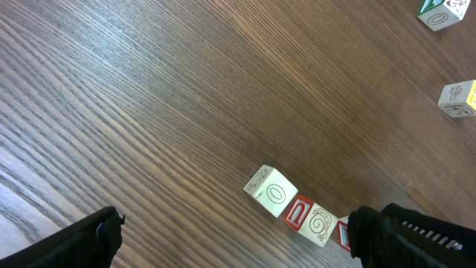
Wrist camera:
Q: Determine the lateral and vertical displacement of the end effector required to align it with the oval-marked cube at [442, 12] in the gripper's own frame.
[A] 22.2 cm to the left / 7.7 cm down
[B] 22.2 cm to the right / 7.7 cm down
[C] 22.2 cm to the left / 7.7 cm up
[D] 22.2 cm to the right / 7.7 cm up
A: [D]
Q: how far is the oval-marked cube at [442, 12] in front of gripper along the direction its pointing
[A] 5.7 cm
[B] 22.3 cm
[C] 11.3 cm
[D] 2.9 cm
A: [B]
